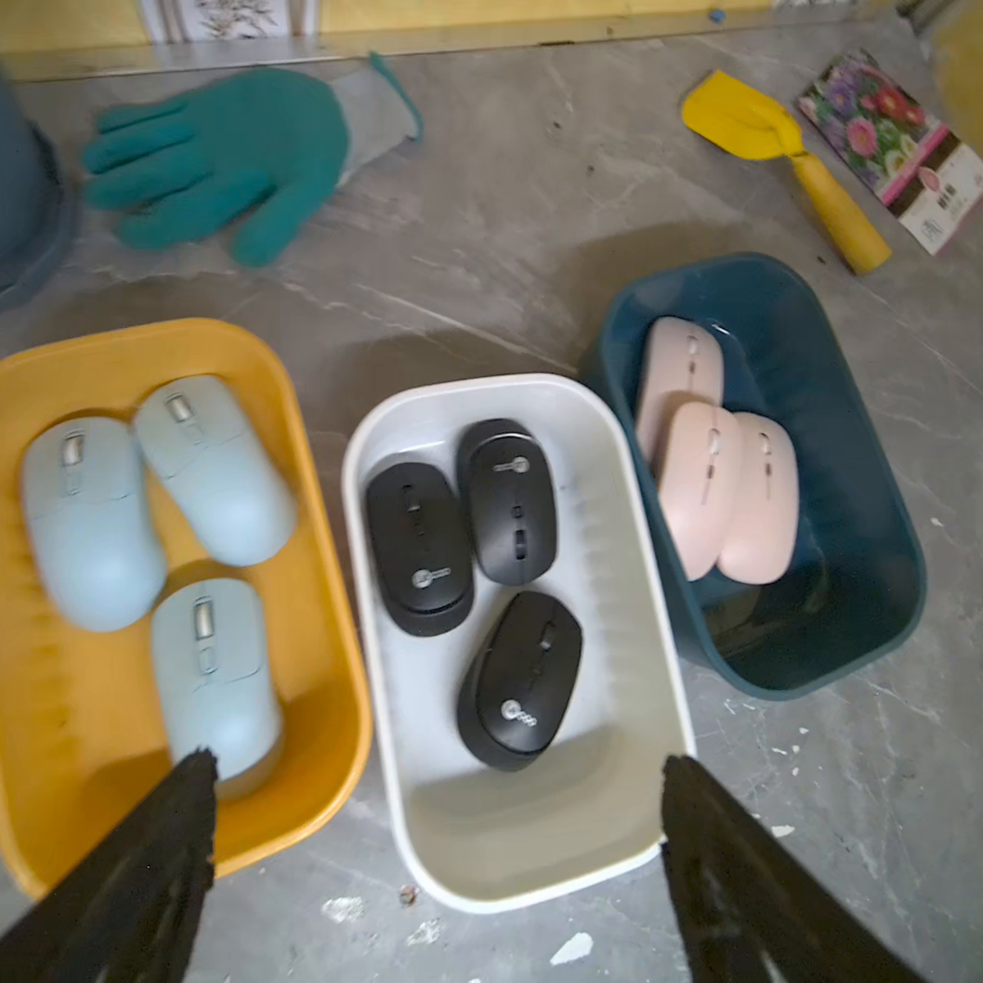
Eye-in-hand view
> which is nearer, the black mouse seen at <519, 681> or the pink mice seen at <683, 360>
black mouse
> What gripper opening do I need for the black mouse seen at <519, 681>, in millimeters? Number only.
59
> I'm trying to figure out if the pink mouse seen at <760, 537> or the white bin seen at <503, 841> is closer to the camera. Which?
white bin
